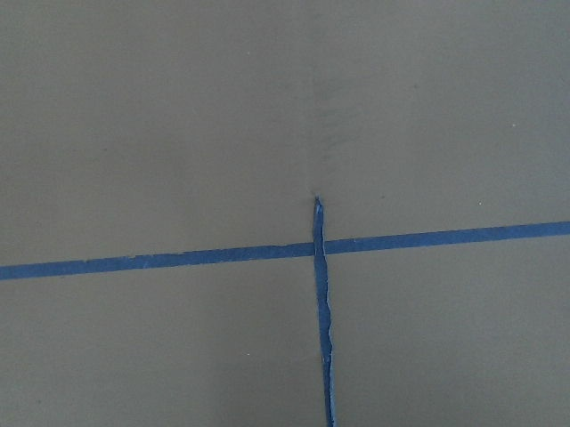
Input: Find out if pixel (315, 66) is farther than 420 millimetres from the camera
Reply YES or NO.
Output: NO
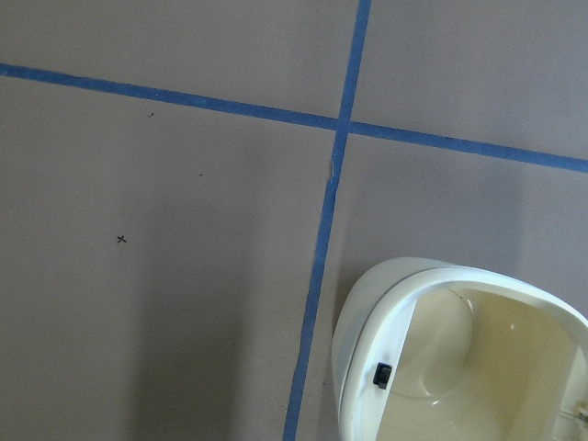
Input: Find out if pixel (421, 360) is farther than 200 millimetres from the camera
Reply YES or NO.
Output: YES
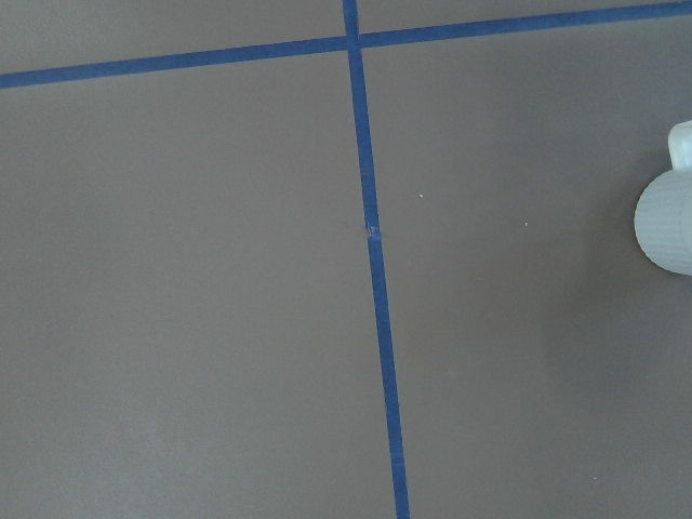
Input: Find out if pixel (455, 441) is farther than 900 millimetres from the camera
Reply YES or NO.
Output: NO
